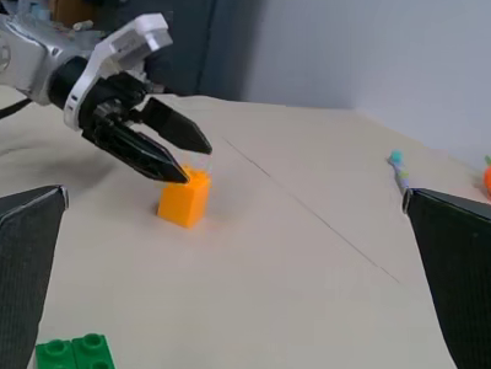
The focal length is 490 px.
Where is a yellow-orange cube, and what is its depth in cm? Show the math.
Pixel: (183, 202)
Opposite edges: (176, 223), (194, 169)
Span in pixels = √((194 - 176)² + (223 - 169)²) = 57 px
Real span ≈ 4.6 cm
Distance from the camera = focal length × real span / span in pixels = 490 × 4.6 / 57 = 39.5 cm
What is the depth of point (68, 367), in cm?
19.2
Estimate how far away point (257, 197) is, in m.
0.486
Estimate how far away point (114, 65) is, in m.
0.388
